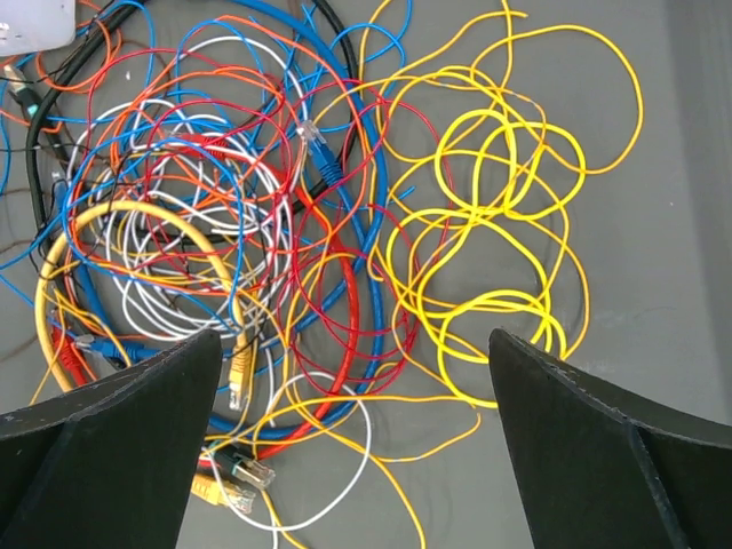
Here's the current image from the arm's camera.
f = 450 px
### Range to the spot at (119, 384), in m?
About 0.094 metres

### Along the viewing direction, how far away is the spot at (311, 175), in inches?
About 11.5 inches

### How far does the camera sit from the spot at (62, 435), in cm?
About 6.9 centimetres

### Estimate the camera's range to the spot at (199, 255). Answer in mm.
About 279 millimetres

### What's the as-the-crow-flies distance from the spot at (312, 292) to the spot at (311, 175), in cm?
About 7.6 centimetres

